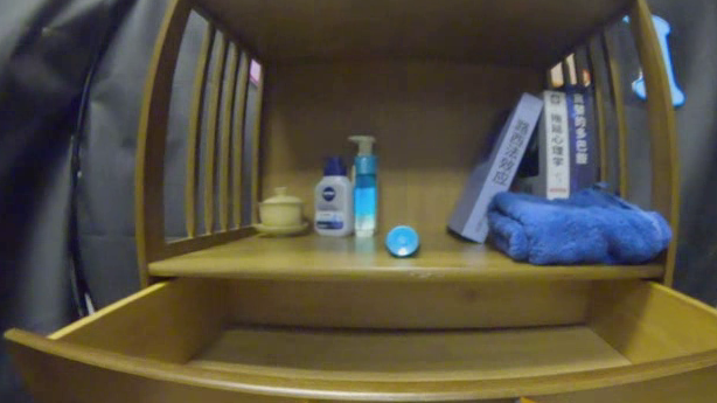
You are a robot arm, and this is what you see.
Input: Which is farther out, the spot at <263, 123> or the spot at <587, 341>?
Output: The spot at <263, 123>.
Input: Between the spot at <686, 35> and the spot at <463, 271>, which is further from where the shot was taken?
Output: The spot at <686, 35>.
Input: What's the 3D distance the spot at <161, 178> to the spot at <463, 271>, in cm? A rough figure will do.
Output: 34 cm.
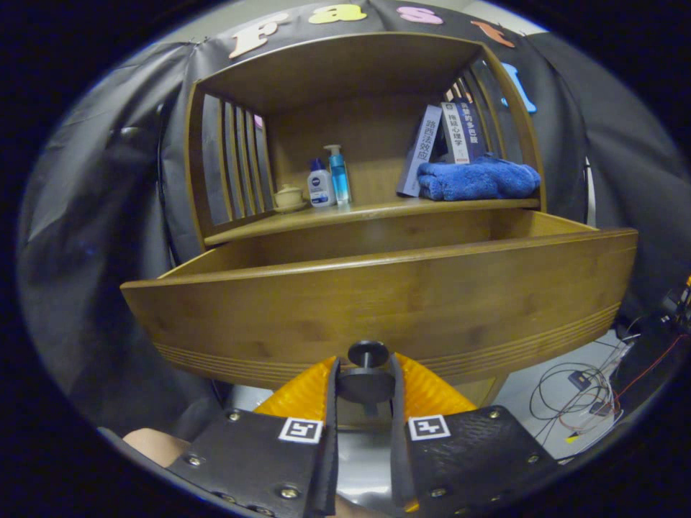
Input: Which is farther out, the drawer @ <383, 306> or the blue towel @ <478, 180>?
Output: The blue towel.
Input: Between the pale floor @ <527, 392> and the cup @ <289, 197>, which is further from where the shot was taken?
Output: The cup.
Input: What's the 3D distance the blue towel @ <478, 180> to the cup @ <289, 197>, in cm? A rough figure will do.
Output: 45 cm.
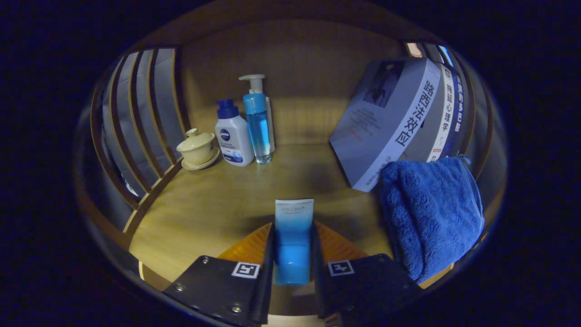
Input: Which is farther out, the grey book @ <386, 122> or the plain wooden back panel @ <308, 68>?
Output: The plain wooden back panel.
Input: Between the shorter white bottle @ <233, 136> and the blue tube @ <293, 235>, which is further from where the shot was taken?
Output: The shorter white bottle.
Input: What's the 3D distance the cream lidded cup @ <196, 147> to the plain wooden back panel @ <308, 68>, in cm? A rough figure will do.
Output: 28 cm.
